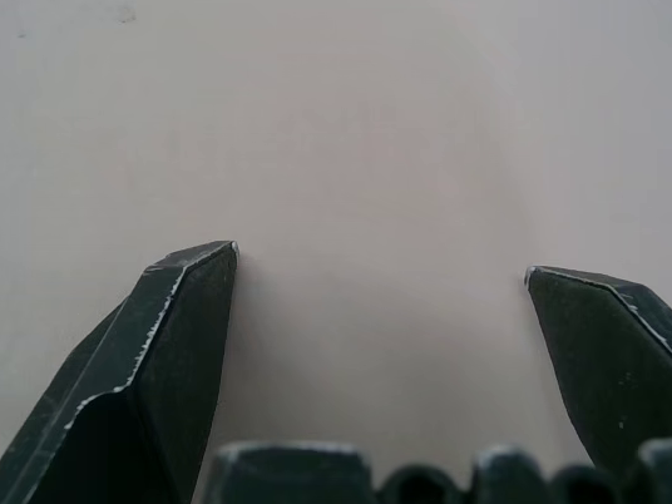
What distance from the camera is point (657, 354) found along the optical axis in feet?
0.207

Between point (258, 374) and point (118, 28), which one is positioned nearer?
point (258, 374)

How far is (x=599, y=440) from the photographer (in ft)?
0.247

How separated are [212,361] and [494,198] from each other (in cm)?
7.8

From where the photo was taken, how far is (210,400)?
0.079m

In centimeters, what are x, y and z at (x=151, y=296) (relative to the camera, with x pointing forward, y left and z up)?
(6.9, 2.6, -0.6)

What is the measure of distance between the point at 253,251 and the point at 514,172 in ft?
0.228

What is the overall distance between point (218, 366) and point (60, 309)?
0.038m

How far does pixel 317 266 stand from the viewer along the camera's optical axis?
109mm

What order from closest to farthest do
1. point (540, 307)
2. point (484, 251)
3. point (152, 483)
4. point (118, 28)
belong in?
point (152, 483)
point (540, 307)
point (484, 251)
point (118, 28)

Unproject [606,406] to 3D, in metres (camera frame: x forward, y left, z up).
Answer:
(0.074, -0.041, -0.024)

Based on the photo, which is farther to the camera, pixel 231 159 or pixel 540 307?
pixel 231 159

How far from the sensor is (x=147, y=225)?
0.351 feet

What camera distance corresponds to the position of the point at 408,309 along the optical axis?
0.105 m

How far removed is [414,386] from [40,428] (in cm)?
6.3

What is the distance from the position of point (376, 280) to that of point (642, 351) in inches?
2.16

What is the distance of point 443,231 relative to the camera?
0.381ft

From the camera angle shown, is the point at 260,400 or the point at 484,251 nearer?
the point at 260,400

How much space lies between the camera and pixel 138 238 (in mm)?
105

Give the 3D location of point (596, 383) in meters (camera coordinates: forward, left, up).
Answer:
(0.076, -0.041, -0.021)

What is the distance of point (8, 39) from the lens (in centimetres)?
13.5

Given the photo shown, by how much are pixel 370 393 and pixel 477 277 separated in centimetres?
3.6

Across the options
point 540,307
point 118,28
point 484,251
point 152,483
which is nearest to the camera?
point 152,483
